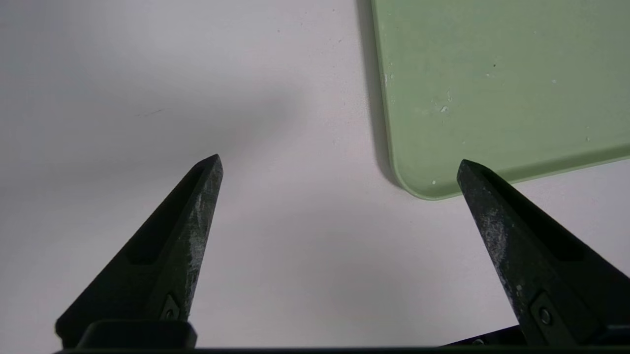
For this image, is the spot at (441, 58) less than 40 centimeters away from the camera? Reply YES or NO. YES
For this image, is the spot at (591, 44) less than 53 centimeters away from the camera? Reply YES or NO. YES
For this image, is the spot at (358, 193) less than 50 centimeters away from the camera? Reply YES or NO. YES
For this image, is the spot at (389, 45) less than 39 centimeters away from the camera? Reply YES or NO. YES
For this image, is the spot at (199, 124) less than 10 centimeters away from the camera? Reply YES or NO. NO
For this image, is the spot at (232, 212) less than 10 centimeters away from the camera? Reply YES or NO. NO
